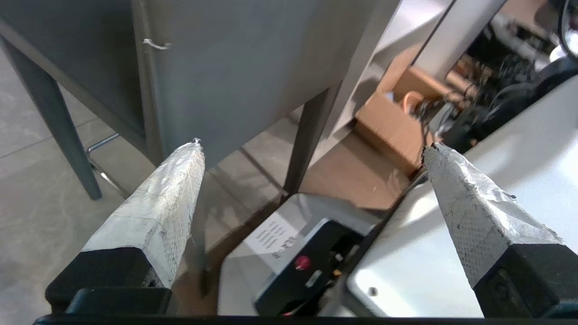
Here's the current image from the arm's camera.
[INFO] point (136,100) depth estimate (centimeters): 33.2
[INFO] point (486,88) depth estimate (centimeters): 112.7
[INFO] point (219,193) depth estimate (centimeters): 92.7
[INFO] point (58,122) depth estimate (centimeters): 54.5
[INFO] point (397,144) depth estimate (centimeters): 102.0
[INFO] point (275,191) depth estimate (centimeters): 99.5
